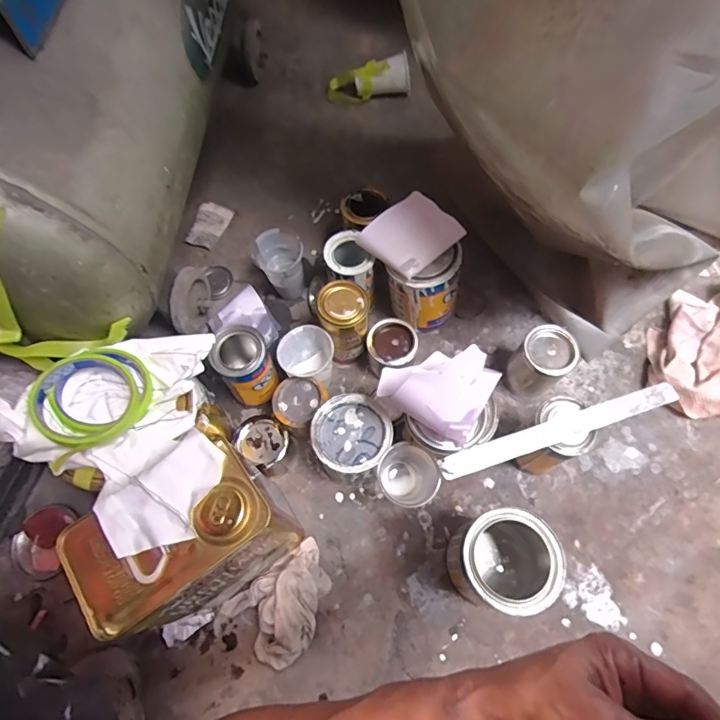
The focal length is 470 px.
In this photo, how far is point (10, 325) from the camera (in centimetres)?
45.2

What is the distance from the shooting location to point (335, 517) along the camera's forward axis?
0.665 metres

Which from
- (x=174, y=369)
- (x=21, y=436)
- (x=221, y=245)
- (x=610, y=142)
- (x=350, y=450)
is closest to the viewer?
(x=610, y=142)

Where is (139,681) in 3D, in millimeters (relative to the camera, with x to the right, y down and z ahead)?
(-275, 400, 589)

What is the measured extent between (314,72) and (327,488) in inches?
35.84

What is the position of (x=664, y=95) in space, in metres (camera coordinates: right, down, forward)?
(0.216, -0.188, 0.335)

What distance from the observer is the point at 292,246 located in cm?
77.9

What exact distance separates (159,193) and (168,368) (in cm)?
19.1

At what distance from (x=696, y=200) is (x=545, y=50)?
54.0cm

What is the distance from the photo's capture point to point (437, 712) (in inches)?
11.00

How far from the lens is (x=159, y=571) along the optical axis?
1.335 feet

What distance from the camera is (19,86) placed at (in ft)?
1.368

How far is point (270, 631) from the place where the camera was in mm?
572

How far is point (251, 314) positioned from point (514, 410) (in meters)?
0.453

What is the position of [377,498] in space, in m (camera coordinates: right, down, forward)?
(0.025, 0.197, 0.669)

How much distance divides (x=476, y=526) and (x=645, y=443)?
33.7cm

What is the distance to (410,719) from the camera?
0.936 ft

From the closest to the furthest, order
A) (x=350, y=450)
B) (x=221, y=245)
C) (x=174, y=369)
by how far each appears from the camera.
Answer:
1. (x=174, y=369)
2. (x=350, y=450)
3. (x=221, y=245)

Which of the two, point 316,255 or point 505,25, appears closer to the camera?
point 505,25

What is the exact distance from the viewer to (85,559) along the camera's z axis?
413 mm

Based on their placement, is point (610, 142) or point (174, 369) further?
point (174, 369)

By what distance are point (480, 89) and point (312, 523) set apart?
558 mm

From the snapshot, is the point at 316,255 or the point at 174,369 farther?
the point at 316,255
